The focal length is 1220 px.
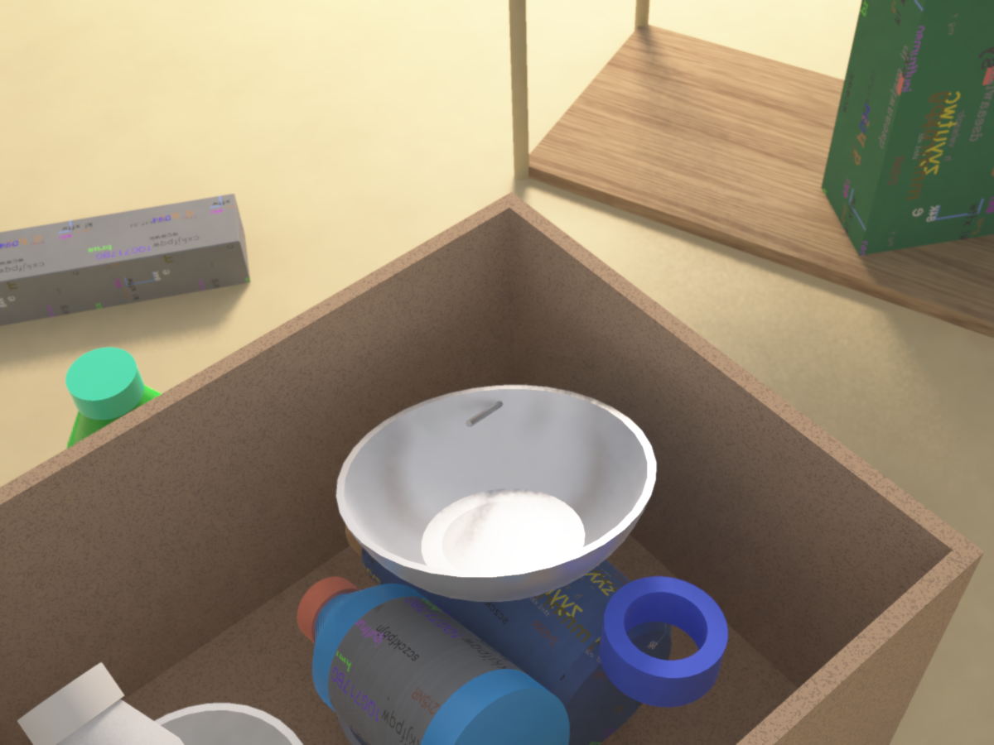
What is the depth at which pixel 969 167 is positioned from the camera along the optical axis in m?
0.718

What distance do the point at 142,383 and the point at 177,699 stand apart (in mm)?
163

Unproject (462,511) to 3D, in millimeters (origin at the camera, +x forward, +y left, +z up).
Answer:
(525, 15, -60)

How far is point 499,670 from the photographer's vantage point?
447mm

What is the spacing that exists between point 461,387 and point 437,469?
0.315ft

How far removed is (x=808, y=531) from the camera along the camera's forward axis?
50.3cm

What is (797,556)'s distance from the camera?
1.706ft

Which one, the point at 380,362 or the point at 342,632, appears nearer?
the point at 342,632

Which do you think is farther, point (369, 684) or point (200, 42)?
point (200, 42)

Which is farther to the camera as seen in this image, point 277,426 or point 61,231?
point 61,231

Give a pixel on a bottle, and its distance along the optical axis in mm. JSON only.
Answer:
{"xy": [419, 673], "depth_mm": 451}

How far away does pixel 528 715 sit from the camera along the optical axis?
44.2 cm

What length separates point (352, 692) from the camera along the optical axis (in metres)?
0.470

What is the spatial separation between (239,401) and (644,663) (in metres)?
0.200

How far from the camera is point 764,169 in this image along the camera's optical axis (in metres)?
0.816

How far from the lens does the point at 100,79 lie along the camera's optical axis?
927mm

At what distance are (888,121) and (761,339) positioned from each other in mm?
143

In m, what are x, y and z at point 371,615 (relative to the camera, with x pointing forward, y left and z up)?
(0.484, 0.050, -0.096)
